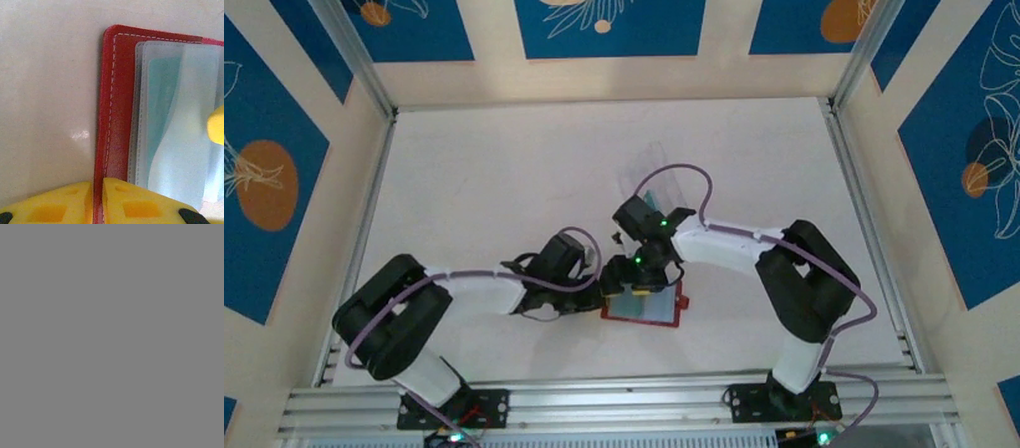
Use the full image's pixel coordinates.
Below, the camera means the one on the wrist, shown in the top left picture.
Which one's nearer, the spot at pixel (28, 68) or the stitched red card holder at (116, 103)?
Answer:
The spot at pixel (28, 68)
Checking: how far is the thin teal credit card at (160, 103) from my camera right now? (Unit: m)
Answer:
~0.097 meters
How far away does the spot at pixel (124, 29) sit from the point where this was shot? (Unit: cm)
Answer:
~8.3 centimeters
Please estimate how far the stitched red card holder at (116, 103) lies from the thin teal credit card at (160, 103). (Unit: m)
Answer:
~0.022 meters
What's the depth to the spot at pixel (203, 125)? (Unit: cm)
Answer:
~11.9 centimeters
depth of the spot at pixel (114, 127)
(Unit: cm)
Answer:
~8.9 centimeters
